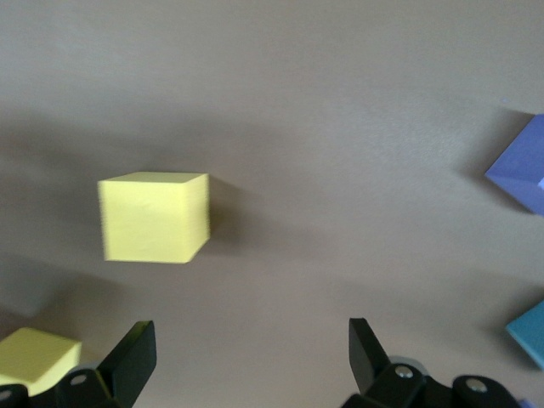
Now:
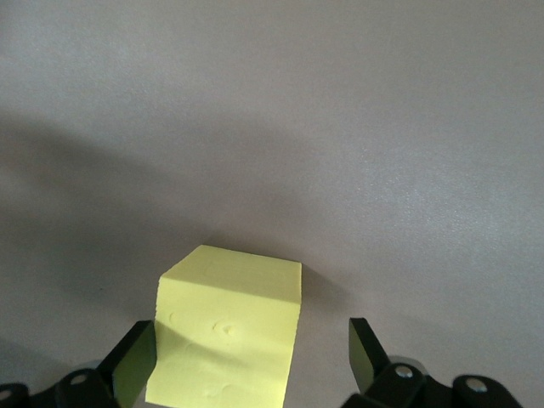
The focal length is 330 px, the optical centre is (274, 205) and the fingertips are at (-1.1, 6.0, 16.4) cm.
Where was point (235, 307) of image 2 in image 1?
[150, 190]
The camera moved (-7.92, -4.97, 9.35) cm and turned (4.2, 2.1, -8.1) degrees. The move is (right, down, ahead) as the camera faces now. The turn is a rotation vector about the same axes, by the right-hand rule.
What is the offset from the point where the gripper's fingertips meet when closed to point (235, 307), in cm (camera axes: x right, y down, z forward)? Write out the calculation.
Same point in image 1: (150, 190)
Lens distortion: small
Corrected for the turn = (150, 190) rotated by (-4.2, -2.1, 8.1) degrees = (138, 196)
Shift in y = 196 - 307 = -111 px
Pixels from centre = 196 - 205 = -9 px
Depth = (focal length · move down - pixels from centre · move ahead) / shift = (330 · (-4.97) - (-9) · 9.35) / (-111) = (-1640.1 - (-84.15)) / (-111) = -1555.95 / (-111) = 14.0 cm
Right of the camera = (x - centre x) · depth / focal length = (235 - 274) · 14.0 / 330 = -1.7 cm
Down from the camera = (y - centre y) · depth / focal length = (307 - 205) · 14.0 / 330 = 4.3 cm
From the fingertips = (right, down, depth) - fingertips = (-1.7, 4.3, 14.0) - (-1.1, 6.0, 16.4) = (-0.6, -1.7, -2.4) cm
Between the fingers? no
